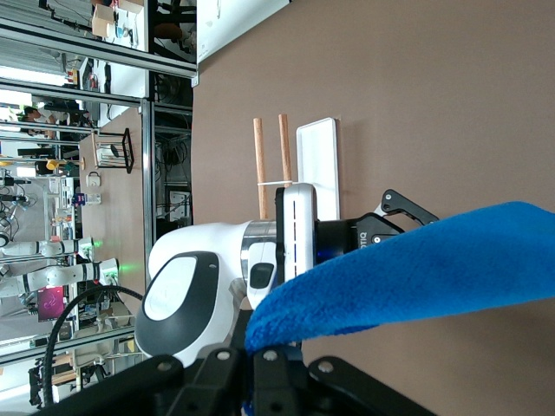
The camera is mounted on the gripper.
Operator: How far away does the rack @ (285,149) sit from the point where this was shot? Answer 'can't see it' if you can't see it.
Robot: The rack @ (285,149) sits about 0.618 m away.
Operator: Tell which is farther away: point (350,216) or point (256,39).
Robot: Point (256,39) is deeper.
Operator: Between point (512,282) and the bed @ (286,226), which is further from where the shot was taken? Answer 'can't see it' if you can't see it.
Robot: can't see it
Operator: How far away does the towel @ (415,269) sit from the point where this was shot? Answer 'can't see it' if you can't see it.
Robot: Close to 0.133 m.
